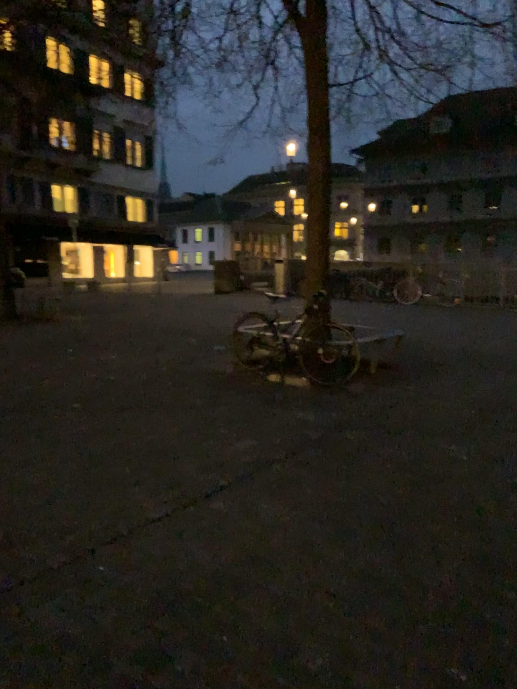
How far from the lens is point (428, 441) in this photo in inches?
166

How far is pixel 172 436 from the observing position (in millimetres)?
4254

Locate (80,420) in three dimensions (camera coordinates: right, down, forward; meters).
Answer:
(-1.42, 0.67, 4.61)

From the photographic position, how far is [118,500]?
311cm

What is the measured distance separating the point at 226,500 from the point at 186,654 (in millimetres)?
1265

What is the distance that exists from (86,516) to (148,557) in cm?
54

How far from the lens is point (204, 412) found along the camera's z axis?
4.88 meters

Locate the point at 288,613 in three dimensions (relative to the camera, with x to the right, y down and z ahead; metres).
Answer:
(0.12, 1.04, 2.16)

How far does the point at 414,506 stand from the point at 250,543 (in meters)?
1.00

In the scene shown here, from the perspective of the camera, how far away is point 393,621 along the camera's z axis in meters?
2.13

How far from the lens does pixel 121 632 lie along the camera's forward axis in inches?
79.6

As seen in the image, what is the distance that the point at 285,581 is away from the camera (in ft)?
7.79

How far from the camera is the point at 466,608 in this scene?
2229 millimetres

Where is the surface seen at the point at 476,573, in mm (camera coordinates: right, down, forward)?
(950, 1025, 2490)

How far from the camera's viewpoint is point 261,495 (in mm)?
3246

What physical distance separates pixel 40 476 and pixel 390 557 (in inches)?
81.7

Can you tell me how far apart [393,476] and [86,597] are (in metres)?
2.01
